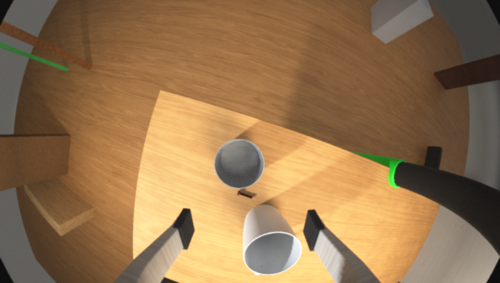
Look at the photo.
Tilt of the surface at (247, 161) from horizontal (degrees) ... 0
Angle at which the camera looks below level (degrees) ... 86
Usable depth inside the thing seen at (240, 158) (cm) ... 6
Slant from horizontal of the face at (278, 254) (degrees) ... 88
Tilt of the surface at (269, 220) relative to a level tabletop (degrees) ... 89
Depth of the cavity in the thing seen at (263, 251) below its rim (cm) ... 13
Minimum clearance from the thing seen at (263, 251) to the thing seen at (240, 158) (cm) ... 6
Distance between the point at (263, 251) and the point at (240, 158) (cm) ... 21
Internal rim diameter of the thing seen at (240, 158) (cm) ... 9
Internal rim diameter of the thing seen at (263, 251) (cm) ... 10
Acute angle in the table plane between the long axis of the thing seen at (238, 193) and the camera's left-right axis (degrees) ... 21
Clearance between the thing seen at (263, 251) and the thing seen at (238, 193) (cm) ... 2
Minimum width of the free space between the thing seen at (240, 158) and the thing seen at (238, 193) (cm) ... 3
